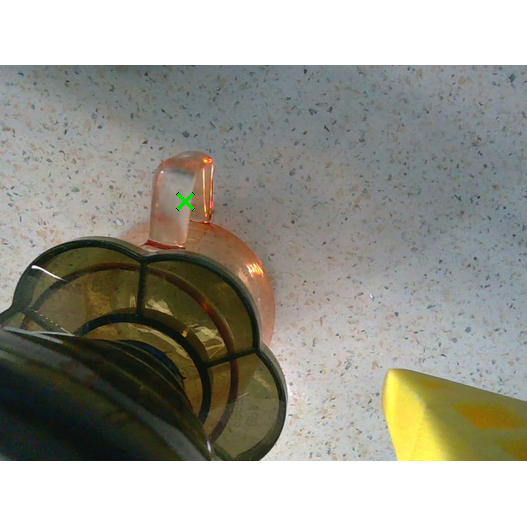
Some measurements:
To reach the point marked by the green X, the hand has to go left.
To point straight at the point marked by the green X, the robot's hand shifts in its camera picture up.
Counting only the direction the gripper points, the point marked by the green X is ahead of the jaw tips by 43 millimetres.
